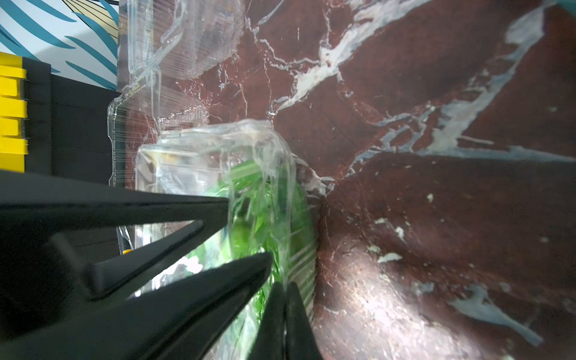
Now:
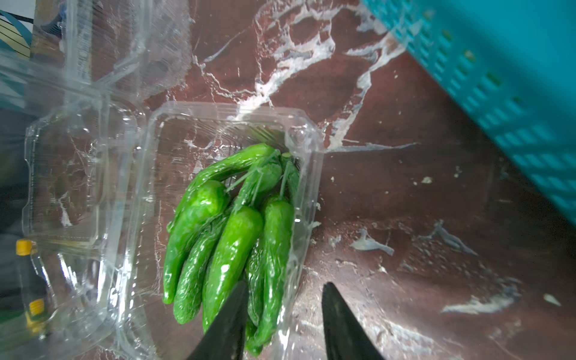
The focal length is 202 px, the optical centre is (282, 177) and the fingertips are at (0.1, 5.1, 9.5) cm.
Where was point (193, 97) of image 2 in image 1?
[244, 72]
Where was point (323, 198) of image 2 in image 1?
[410, 222]
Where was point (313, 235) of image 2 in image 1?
[387, 270]
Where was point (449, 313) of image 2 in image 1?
out of view
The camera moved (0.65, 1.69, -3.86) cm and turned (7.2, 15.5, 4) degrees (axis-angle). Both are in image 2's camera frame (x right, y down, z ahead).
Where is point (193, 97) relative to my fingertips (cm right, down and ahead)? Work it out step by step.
Match in image 1: (244, 72)
Lens distortion: small
Corrected for the turn = (244, 72) rotated by (-7.2, -15.5, -4) degrees = (180, 99)
Disparity in x = 180 - 193 = -13 px
Pixels from centre = 180 - 282 = -102 px
Depth = (focal length × move right - pixels from centre × move ahead) / disparity = (202 × 0.65 - (-102) × (-3.86)) / (-13) = (131.3 - 393.72) / (-13) = -262.42 / (-13) = 20.2 cm
Right of the camera ≈ -9.0 cm
Down from the camera ≈ -7.4 cm
From the fingertips = (right, down, depth) - fingertips = (-9.0, -7.4, 20.2) - (0.1, 5.1, 9.5) = (-9.1, -12.5, 10.7) cm
Between the fingers? no
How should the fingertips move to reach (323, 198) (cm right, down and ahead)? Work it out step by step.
Match in image 1: (410, 222)
Lens distortion: small
Corrected for the turn = (410, 222) rotated by (-7.2, -15.5, -4) degrees = (349, 236)
Disparity in y = 236 - 198 = 38 px
Pixels from centre = 236 - 177 = 59 px
Depth = (focal length × move down - pixels from centre × move ahead) / disparity = (202 × 1.69 - 59 × (-3.86)) / 38 = (341.38 - (-227.74)) / 38 = 569.12 / 38 = 15.0 cm
Right of the camera ≈ 3.0 cm
Down from the camera ≈ 1.4 cm
From the fingertips = (right, down, depth) - fingertips = (3.0, 1.4, 15.0) - (0.1, 5.1, 9.5) = (2.9, -3.7, 5.5) cm
Between the fingers? no
